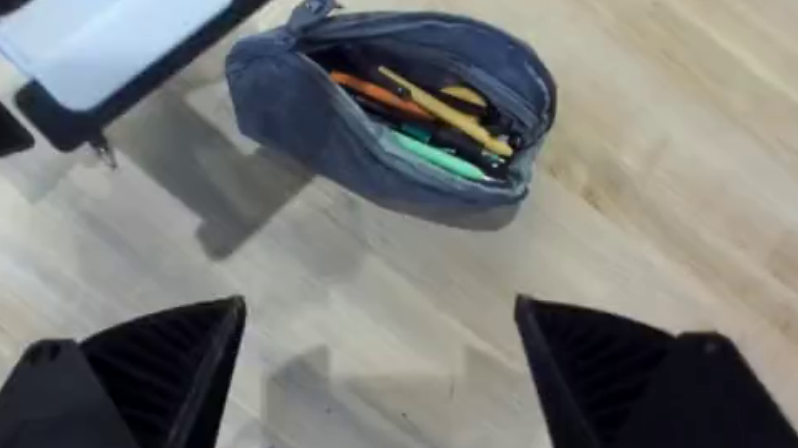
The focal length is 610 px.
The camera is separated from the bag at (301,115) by 41.4 cm.
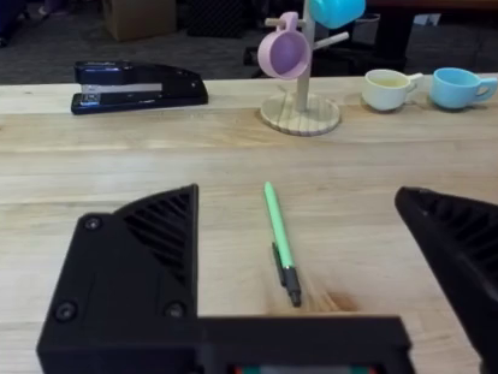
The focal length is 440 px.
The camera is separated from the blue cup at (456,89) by 55.0 cm.
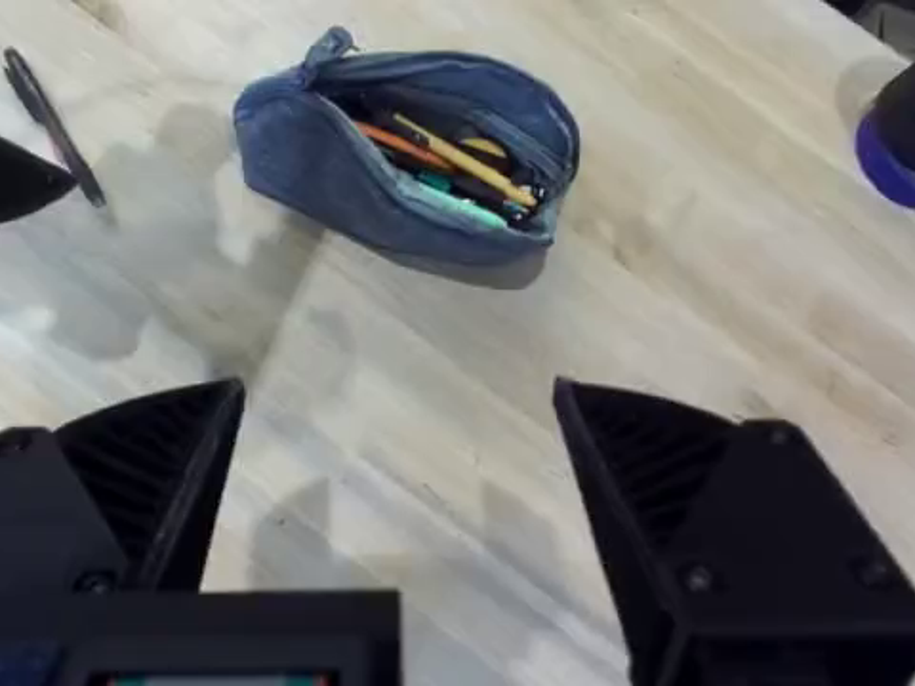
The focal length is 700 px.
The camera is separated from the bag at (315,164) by 45.3 cm.
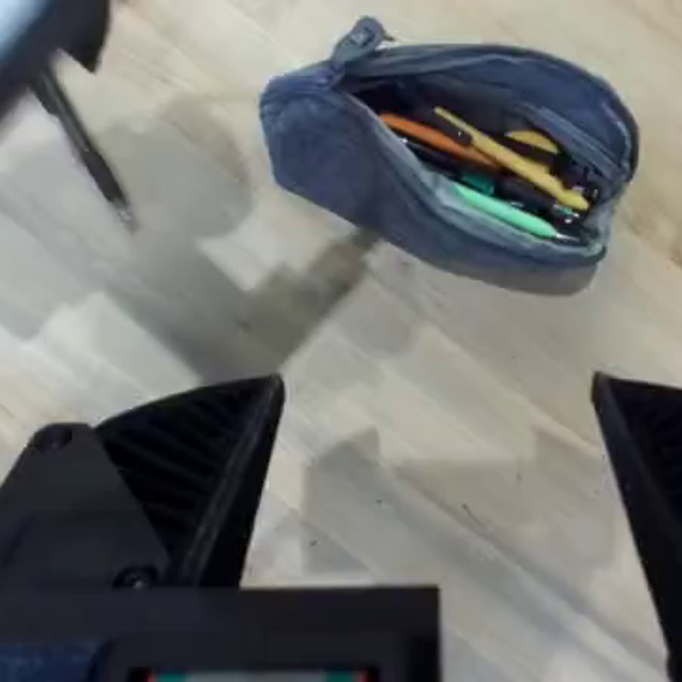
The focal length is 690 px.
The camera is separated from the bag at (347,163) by 41.3 cm.
